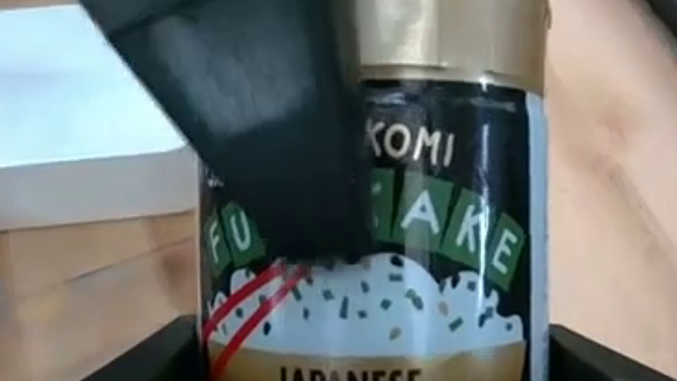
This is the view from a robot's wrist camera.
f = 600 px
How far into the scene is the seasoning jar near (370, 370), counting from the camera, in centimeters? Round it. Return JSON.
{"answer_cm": 7}
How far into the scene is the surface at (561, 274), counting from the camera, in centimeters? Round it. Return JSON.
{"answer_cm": 37}
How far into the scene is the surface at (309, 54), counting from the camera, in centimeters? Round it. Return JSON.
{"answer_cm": 7}
